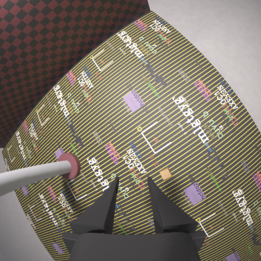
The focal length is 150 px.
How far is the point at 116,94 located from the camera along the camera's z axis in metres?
0.448

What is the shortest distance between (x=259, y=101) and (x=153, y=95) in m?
1.025

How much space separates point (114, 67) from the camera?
458mm

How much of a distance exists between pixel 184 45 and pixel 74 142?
1.533ft

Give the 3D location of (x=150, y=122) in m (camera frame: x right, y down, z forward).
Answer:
(0.056, -0.021, 0.412)

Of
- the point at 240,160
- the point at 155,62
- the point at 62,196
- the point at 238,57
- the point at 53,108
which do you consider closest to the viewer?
the point at 240,160

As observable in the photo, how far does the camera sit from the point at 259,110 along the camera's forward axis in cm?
85.1

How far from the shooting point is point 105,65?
18.43 inches

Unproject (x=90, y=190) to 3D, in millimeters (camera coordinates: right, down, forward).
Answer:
(-129, 192, 452)

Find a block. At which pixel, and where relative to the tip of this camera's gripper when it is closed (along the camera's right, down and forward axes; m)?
(166,173), offset (0.087, 0.055, 0.203)

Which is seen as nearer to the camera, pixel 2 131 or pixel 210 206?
pixel 210 206

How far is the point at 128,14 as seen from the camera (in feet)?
1.464

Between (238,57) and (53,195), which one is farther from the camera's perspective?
(238,57)

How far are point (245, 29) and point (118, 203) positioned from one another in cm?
163.7

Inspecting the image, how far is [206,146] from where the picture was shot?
1.198 feet

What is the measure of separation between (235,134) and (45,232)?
2.712 feet

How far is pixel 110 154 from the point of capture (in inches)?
17.31

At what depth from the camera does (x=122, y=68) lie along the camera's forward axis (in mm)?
449
